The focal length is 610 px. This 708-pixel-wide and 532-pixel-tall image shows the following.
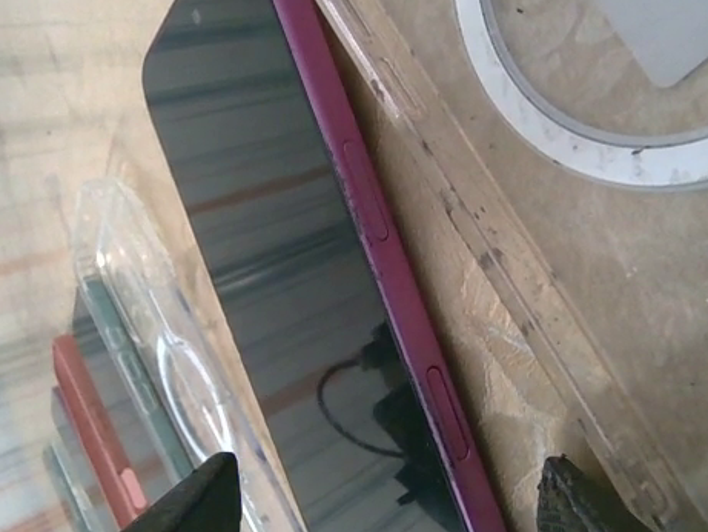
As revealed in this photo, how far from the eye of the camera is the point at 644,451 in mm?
81

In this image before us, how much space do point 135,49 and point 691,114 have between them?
160 mm

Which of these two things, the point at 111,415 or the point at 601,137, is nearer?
the point at 601,137

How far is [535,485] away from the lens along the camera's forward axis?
99 millimetres

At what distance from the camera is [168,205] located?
0.193 m

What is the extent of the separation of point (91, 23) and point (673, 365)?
0.202 m

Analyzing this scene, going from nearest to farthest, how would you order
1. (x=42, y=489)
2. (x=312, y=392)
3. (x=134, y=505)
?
(x=312, y=392), (x=134, y=505), (x=42, y=489)

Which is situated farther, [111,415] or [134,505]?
[134,505]

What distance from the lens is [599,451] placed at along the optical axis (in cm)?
8.7

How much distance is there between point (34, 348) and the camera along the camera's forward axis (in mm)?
505

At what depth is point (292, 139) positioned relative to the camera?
0.369 ft

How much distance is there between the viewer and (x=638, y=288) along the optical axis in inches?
2.98

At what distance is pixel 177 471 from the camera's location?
0.791ft

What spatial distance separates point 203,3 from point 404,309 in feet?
0.247

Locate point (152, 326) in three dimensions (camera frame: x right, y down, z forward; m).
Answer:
(-0.077, 0.023, 0.237)

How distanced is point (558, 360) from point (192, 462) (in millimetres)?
188

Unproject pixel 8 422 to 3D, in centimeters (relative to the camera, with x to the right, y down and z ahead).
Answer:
(-51.1, 23.1, 91.3)
